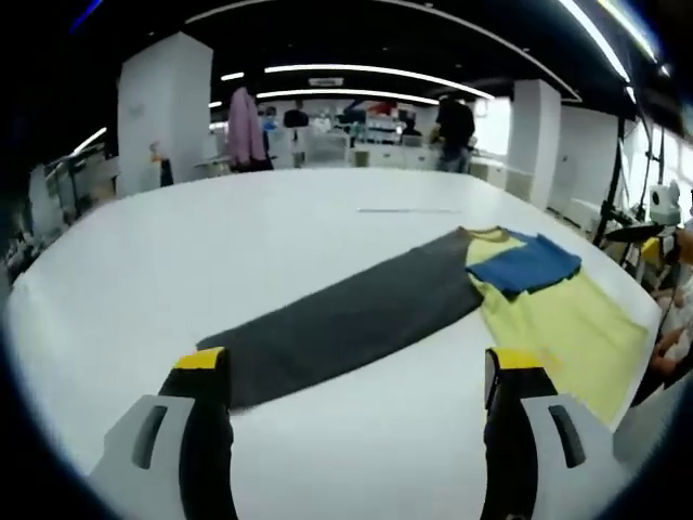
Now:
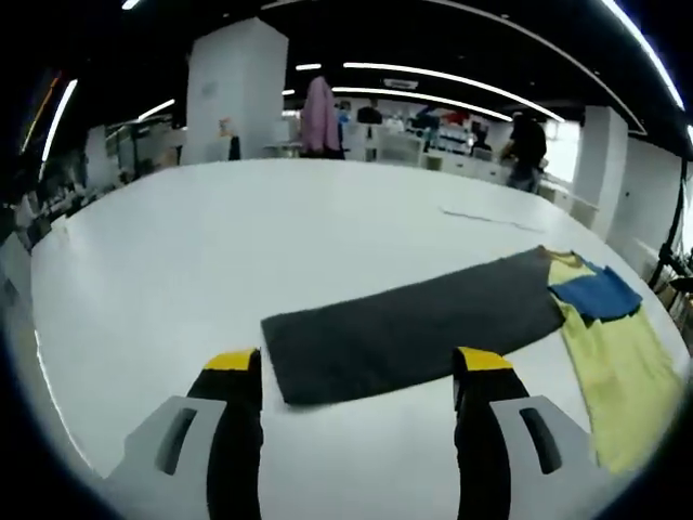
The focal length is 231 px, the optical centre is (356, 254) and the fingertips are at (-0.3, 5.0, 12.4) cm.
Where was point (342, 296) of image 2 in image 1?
[266, 308]
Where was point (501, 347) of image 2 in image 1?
[411, 336]
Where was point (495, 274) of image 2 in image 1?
[407, 265]
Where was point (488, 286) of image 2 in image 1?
[400, 278]
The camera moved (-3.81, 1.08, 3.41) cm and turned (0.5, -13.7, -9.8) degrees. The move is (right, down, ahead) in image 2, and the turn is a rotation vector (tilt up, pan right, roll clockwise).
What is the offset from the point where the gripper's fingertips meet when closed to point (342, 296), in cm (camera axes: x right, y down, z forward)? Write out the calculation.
Same point in image 1: (266, 308)
Lens distortion: too large to triangulate
Depth by eye ≈ 21.9 cm
Right of the camera = (x - centre x) · depth / focal length = (342 - 356) · 21.9 / 231 = -1.3 cm
Down from the camera = (y - centre y) · depth / focal length = (296 - 254) · 21.9 / 231 = 4.0 cm
From the fingertips = (right, down, depth) - fingertips = (-1.3, 4.0, 21.9) - (-0.3, 5.0, 12.4) = (-1.0, -1.0, 9.5) cm
Between the fingers? no
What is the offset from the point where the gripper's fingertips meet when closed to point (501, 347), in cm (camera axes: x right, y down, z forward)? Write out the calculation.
Same point in image 1: (411, 336)
Lens distortion: too large to triangulate
Depth by eye ≈ 16.5 cm
Right of the camera ≈ 13.1 cm
Down from the camera ≈ 8.4 cm
From the fingertips = (right, down, depth) - fingertips = (13.1, 8.4, 16.5) - (-0.3, 5.0, 12.4) = (13.4, 3.4, 4.1) cm
Between the fingers? no
